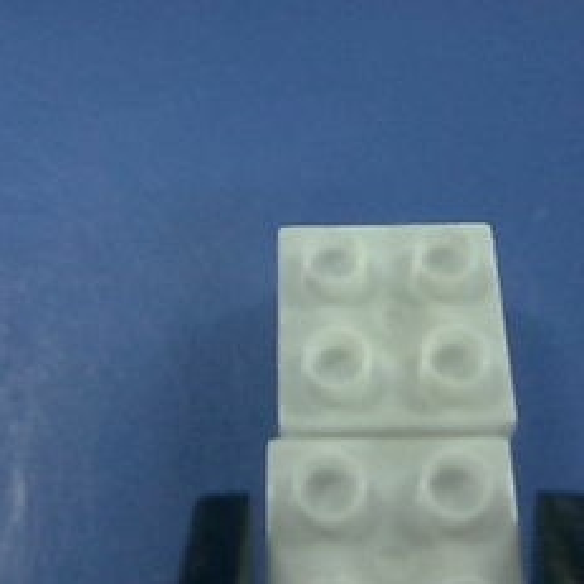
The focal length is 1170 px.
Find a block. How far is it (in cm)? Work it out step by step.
Pixel: (393, 350)
Endpoints: (279, 329), (504, 329)
Apparent size = 504 - 279 = 225 px
True size ≈ 3.1 cm
Depth = focal length * true size / apparent size = 1170 * 3.1 / 225 = 16.1 cm
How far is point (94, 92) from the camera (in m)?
0.215
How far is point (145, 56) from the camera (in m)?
0.220
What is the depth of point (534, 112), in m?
0.211
